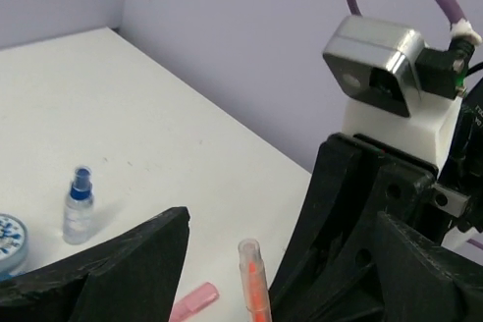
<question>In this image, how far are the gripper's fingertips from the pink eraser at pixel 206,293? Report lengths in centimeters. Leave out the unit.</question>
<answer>41.5</answer>
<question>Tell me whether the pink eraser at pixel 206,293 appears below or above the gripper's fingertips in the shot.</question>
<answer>below</answer>
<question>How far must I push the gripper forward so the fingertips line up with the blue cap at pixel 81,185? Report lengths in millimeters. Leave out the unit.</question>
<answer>183</answer>
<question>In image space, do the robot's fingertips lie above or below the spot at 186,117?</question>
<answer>below</answer>
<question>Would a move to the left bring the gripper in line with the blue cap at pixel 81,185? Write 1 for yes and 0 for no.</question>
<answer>1</answer>
